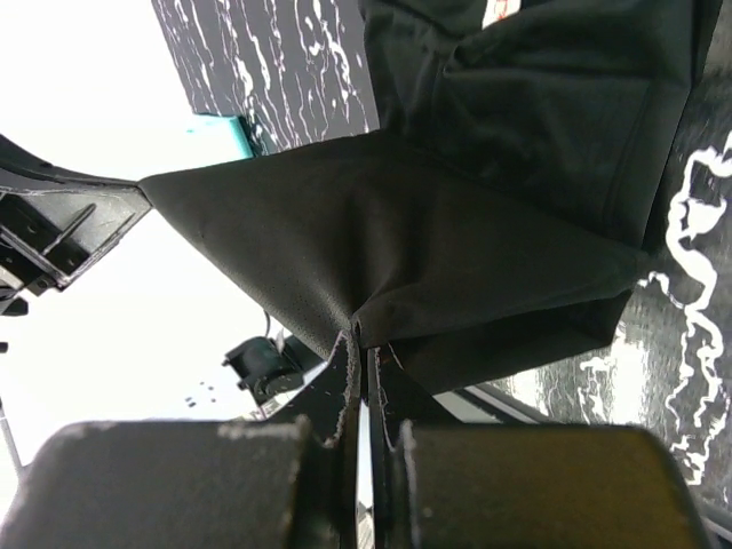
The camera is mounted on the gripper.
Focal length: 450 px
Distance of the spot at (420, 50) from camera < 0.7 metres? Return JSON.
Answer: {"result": true}
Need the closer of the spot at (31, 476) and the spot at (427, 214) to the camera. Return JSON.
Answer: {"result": "spot at (31, 476)"}
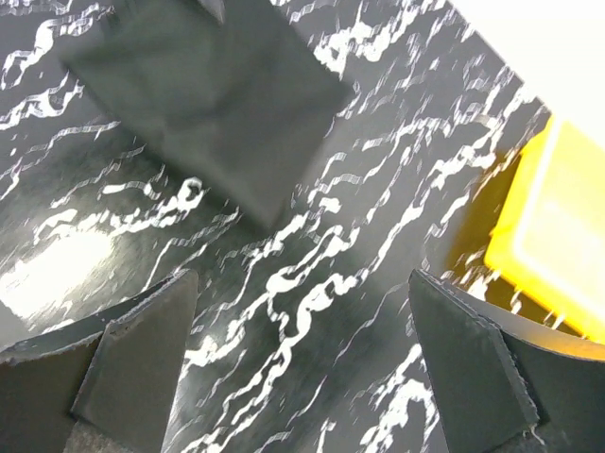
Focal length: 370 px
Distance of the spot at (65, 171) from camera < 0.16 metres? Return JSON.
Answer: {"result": false}
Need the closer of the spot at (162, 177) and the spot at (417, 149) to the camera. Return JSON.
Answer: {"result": "spot at (162, 177)"}
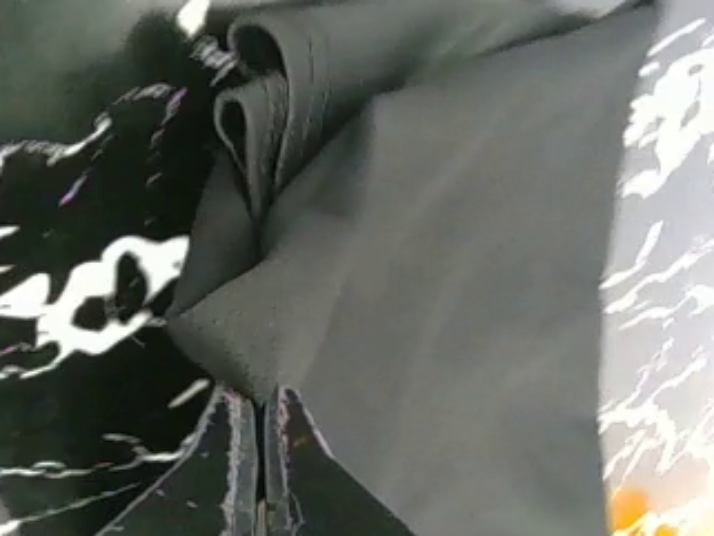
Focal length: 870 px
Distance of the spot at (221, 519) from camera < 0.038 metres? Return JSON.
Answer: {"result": false}
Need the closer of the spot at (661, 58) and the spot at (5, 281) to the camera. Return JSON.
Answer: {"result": "spot at (5, 281)"}
